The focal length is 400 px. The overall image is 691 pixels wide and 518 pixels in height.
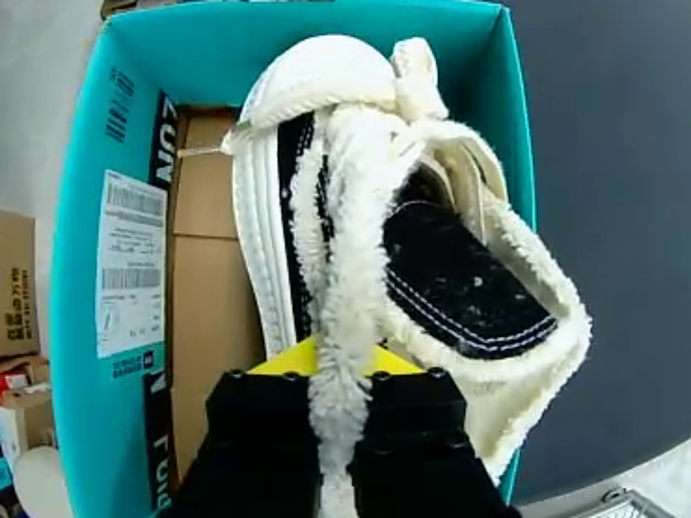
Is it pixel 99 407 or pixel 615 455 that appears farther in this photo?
pixel 615 455

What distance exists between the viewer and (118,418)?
0.668 ft

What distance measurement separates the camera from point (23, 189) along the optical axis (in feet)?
3.582

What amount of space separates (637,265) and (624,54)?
0.221m

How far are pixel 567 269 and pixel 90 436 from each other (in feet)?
1.180

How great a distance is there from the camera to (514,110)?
159 millimetres

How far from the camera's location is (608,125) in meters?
0.296

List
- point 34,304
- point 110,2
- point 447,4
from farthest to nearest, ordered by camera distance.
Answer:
point 34,304 → point 110,2 → point 447,4

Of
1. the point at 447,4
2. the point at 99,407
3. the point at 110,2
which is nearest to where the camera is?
the point at 447,4

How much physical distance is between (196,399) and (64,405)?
14.4cm

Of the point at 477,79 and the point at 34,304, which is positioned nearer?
the point at 477,79

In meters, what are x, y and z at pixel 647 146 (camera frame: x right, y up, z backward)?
(0.301, 0.096, -0.294)

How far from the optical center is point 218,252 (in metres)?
0.298

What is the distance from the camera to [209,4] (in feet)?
0.526

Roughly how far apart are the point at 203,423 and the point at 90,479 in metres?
0.129

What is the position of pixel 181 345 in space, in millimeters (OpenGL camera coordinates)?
(-131, -74, -297)

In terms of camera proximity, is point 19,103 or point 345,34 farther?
point 19,103

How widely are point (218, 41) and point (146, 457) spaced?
0.282 meters

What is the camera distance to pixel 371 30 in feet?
0.600

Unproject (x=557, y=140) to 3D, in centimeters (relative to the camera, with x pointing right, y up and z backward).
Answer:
(18.7, 9.7, -29.8)

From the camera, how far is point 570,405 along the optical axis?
0.289 m

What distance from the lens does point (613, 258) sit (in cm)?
29.2

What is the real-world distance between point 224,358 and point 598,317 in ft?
1.029
